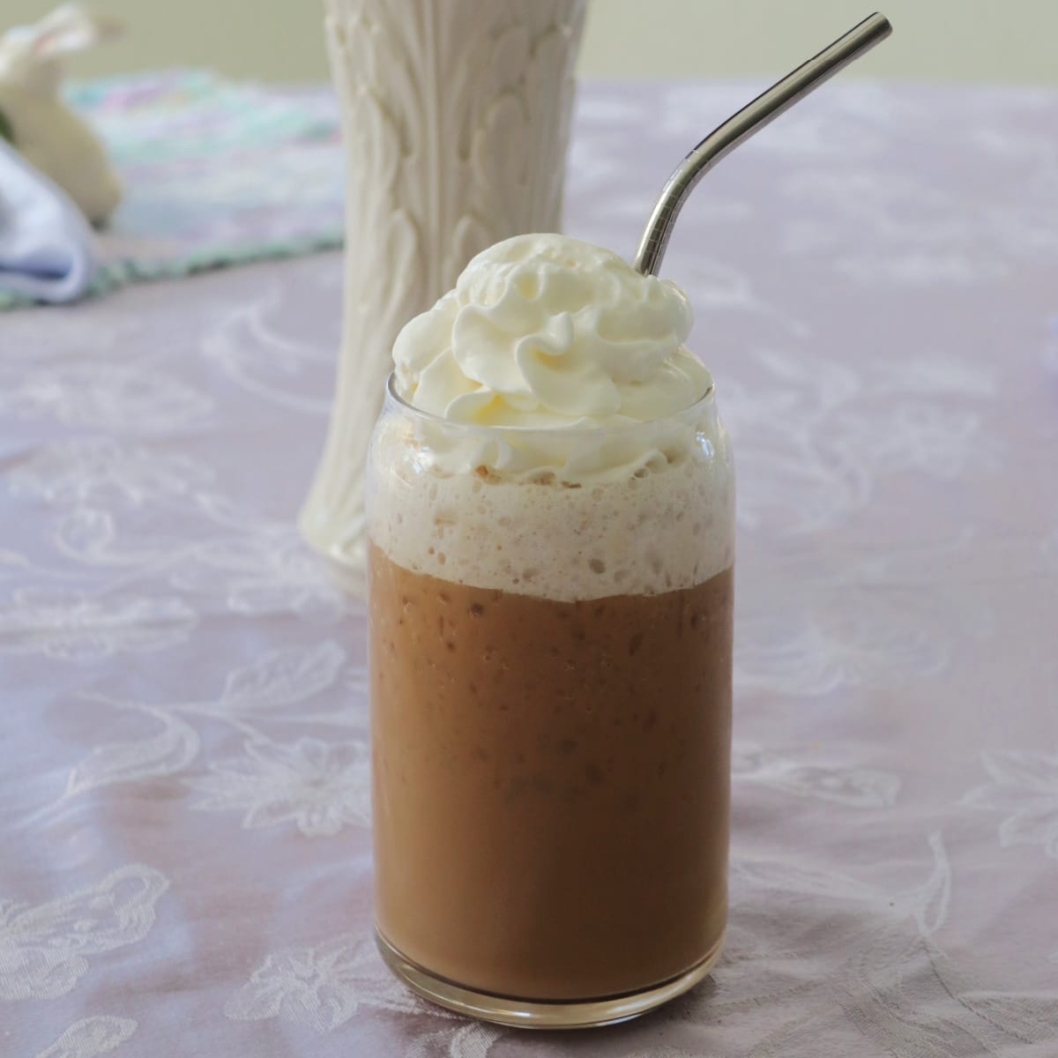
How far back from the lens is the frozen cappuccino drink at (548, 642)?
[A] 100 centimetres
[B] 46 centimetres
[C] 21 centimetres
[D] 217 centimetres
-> B
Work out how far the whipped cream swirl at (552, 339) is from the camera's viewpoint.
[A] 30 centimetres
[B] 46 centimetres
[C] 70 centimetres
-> B
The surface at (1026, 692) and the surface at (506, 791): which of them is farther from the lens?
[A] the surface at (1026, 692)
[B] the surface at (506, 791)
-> A
